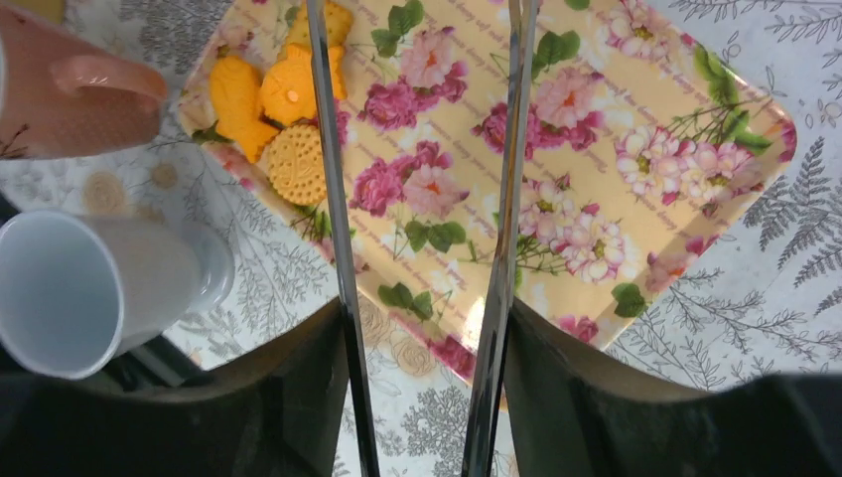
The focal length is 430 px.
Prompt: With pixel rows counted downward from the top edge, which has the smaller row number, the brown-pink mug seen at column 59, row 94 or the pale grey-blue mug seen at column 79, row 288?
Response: The brown-pink mug

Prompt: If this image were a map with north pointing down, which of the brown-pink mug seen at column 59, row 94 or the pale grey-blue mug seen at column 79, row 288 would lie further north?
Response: The pale grey-blue mug

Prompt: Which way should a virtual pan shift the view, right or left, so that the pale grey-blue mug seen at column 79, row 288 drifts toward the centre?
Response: Left

